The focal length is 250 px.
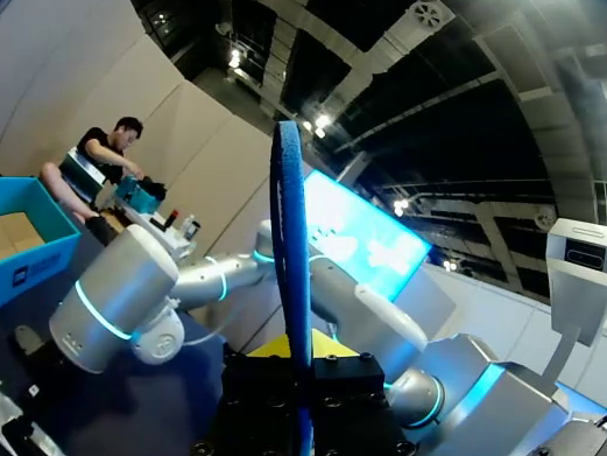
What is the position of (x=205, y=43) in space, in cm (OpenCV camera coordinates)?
(-262.6, -495.2, 485.2)

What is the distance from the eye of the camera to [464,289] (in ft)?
7.10

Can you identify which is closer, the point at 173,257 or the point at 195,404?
the point at 195,404

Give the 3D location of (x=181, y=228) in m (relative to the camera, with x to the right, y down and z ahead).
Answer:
(-1.006, -0.006, 1.854)

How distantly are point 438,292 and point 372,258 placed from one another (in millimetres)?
1330

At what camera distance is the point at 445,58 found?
2.40 metres

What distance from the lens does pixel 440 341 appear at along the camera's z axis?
464mm

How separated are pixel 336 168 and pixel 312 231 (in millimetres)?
5632

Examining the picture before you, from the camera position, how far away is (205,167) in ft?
7.11

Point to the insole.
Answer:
[290, 243]

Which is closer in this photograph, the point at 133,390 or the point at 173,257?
the point at 133,390

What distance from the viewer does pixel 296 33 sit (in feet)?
11.91

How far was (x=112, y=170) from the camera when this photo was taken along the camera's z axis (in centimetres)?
142.5

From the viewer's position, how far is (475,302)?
6.359ft

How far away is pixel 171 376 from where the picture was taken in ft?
1.80

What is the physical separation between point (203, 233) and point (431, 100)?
3881 millimetres

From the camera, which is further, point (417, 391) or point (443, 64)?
point (443, 64)

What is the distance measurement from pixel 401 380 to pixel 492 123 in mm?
4107
